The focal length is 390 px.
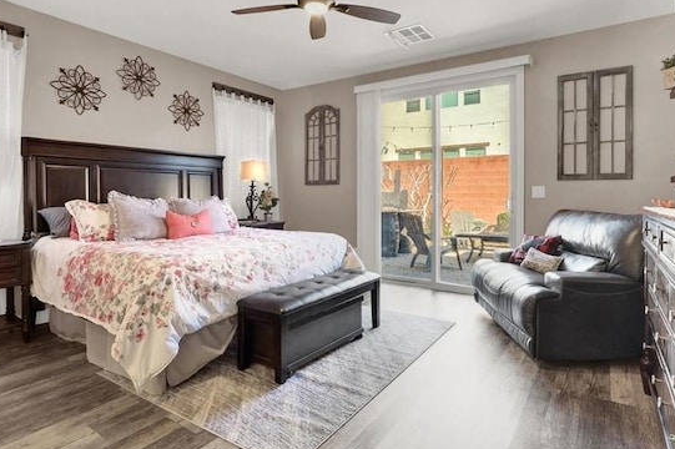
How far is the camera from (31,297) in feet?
10.6

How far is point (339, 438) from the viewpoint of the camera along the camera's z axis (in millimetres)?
1895

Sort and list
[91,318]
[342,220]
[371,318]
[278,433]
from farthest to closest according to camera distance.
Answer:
[342,220]
[371,318]
[91,318]
[278,433]

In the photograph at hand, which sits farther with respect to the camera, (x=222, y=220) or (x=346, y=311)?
(x=222, y=220)

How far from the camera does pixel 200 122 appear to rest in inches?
191

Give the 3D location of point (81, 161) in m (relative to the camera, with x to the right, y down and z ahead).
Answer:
(-2.44, -0.60, 3.72)

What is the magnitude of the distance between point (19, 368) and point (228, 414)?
163 centimetres

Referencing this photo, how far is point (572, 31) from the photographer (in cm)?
381

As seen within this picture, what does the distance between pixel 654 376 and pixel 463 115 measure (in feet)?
10.8

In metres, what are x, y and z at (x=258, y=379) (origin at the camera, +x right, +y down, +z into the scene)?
(-0.49, 0.96, 2.47)

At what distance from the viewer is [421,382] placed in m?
2.45

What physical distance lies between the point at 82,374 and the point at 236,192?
3.12m

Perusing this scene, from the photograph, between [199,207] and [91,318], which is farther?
[199,207]

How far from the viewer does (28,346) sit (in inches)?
119

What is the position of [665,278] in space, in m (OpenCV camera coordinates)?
(1.37, 0.23, 1.63)

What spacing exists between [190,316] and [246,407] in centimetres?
60

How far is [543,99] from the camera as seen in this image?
4031 millimetres

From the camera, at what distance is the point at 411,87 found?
484cm

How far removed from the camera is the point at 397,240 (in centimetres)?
525

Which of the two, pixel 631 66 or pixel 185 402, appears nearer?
pixel 185 402

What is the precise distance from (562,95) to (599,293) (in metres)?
2.33

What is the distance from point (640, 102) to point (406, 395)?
3.48 m

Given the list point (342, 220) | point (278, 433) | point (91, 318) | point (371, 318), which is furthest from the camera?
point (342, 220)
